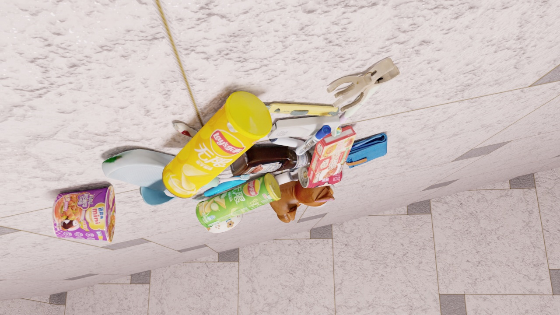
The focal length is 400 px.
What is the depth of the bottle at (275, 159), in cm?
82.5
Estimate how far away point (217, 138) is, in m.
0.563
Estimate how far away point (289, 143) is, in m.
0.769
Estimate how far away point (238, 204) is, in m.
0.977
